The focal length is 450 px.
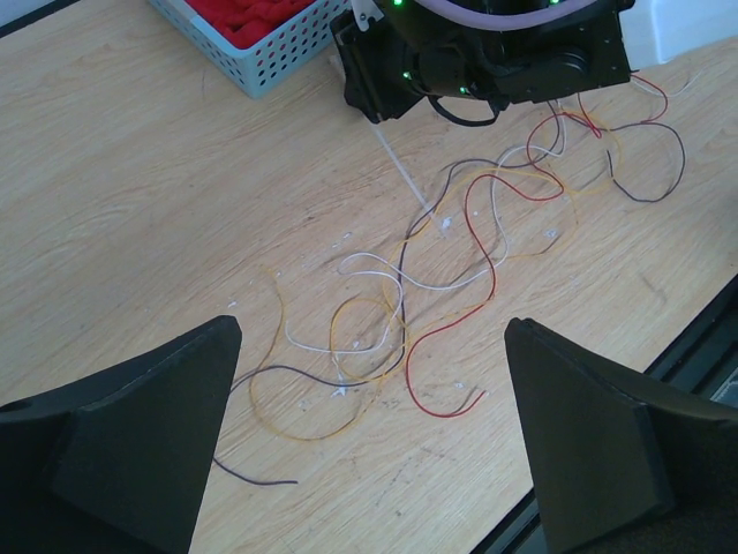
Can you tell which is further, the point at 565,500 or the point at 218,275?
the point at 218,275

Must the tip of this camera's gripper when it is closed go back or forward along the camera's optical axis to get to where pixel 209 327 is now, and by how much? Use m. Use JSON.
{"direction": "back", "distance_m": 0.020}

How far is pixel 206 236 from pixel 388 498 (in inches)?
11.91

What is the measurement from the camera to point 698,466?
0.06 metres

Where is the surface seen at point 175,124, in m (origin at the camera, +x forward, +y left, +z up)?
(0.476, 0.206, 0.163)

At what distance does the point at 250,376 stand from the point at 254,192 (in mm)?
186

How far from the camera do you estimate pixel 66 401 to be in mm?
77

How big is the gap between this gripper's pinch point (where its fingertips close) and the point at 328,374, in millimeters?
289

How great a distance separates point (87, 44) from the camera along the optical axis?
48.7cm

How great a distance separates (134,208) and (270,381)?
0.22 m

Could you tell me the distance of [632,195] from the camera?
0.51 m

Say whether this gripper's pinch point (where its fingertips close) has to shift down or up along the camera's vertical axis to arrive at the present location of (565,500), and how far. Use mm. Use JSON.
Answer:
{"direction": "down", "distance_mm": 33}

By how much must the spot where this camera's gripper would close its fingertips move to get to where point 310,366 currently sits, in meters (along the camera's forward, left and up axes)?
(0.278, 0.049, -0.065)

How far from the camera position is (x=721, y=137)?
1.778ft

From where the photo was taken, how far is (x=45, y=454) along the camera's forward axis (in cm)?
6.3

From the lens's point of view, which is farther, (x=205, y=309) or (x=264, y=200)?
(x=264, y=200)

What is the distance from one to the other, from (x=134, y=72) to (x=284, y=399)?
38.5 centimetres

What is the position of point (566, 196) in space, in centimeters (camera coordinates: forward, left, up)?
(50.0, -21.9, 9.1)

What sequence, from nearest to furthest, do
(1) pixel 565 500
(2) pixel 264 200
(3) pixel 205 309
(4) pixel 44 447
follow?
(4) pixel 44 447, (1) pixel 565 500, (3) pixel 205 309, (2) pixel 264 200

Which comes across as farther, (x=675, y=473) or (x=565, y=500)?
(x=565, y=500)

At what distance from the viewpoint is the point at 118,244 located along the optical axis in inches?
17.26

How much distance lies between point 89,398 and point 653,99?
658 mm

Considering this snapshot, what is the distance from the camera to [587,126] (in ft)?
1.73

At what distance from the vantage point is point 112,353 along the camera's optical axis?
0.41m

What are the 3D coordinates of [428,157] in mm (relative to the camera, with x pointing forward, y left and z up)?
(496, -64, 132)

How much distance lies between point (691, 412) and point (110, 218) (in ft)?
1.61

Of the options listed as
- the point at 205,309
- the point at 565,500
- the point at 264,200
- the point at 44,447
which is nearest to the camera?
the point at 44,447
